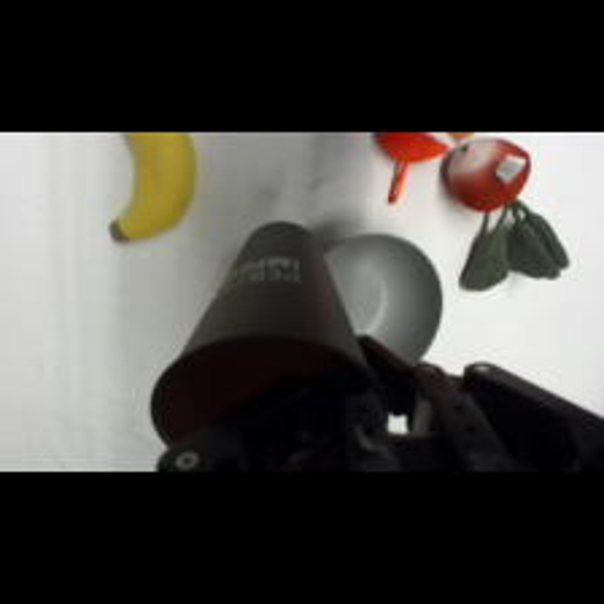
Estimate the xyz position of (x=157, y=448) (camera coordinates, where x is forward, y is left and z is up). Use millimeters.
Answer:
(414, 184, -182)

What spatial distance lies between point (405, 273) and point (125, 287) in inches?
12.47

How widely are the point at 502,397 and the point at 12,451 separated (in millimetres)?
494

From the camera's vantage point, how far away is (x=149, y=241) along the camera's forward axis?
344mm

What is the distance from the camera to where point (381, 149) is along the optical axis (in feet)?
1.237

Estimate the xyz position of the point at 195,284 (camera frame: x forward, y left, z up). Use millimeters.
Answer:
(368, 121, 24)

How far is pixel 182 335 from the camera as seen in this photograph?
38.0cm

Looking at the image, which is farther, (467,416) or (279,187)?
(279,187)

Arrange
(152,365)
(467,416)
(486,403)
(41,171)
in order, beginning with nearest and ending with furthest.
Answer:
(467,416)
(486,403)
(41,171)
(152,365)

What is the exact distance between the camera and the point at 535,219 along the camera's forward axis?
0.397 meters

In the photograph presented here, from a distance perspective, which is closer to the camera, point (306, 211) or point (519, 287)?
point (306, 211)

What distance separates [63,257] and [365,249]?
31.8cm

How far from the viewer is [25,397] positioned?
0.357 m

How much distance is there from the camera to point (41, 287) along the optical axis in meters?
0.332

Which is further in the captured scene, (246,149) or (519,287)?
(519,287)

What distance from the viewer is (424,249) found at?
16.78 inches

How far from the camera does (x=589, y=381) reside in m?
0.581

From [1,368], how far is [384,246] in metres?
0.429

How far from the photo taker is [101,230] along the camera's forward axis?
0.331m

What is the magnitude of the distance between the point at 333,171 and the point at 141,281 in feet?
0.805

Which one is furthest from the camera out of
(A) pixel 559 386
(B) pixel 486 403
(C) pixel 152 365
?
(A) pixel 559 386

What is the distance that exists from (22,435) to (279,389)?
0.421 metres

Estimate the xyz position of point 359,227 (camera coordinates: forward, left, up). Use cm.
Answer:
(39.7, -6.9, 9.5)
